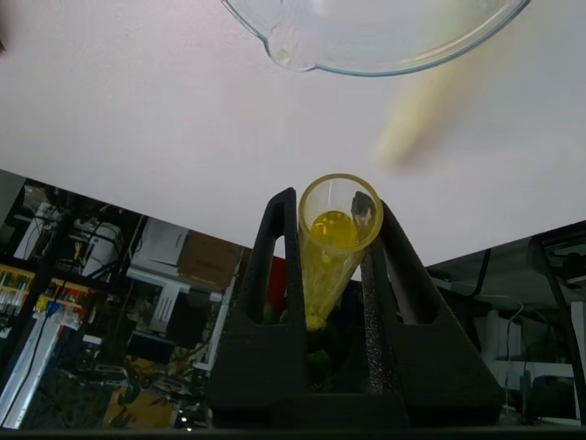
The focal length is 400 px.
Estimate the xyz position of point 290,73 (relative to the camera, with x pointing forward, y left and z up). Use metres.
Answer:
(0.199, 0.001, 0.074)

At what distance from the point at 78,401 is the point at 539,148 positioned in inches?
118.24

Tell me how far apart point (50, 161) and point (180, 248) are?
2268mm

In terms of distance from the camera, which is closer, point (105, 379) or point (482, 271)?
point (482, 271)

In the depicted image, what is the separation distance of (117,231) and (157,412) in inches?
49.81

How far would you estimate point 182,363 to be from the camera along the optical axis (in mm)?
2746

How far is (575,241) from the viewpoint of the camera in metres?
0.292

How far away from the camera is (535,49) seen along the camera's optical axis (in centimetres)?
15.3

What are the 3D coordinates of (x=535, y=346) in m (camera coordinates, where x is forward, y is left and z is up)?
(2.870, -1.779, -0.930)

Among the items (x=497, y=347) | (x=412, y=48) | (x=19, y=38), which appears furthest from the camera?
(x=497, y=347)

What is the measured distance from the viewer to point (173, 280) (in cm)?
261.6

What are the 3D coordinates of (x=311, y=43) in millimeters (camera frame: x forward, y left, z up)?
(129, -6, 58)

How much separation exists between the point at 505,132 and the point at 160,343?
2.843 meters

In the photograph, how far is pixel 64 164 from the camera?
1.275ft

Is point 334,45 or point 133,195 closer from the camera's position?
point 334,45

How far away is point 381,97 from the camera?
0.650 ft

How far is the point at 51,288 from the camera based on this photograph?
1807 millimetres

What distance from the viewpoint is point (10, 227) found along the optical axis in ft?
8.990

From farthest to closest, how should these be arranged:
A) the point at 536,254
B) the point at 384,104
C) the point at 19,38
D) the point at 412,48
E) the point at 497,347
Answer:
the point at 497,347 → the point at 536,254 → the point at 19,38 → the point at 384,104 → the point at 412,48

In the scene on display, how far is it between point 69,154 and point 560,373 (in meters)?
3.282

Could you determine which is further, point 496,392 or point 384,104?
point 384,104

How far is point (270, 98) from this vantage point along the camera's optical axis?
0.220 metres

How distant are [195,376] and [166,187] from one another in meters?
2.704
